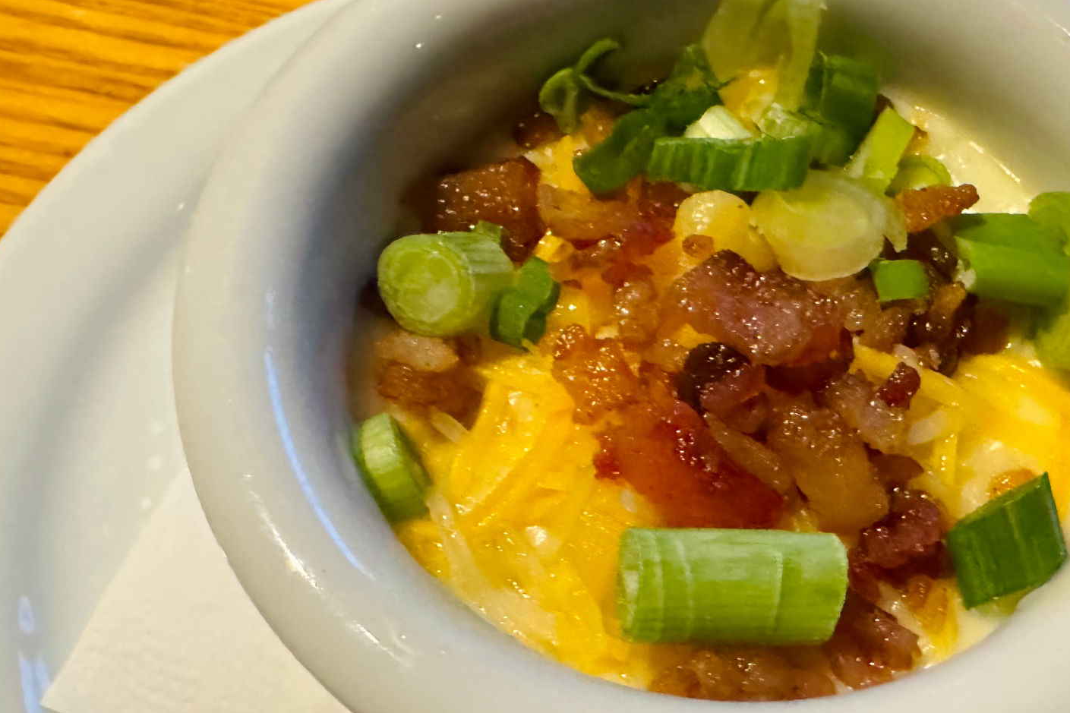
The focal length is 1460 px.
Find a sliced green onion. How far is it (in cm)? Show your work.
Location: (730, 586)
Opposite edges: (617, 583), (845, 583)
Size in the image = 845 − 617 = 228 px
Physical size ≈ 2.3 cm
Distance from the camera = focal length × physical size / size in the image = 1460 × 2.3 / 228 = 14.7 cm
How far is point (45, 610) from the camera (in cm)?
17.4
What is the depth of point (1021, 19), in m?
0.164
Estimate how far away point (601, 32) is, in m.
0.175
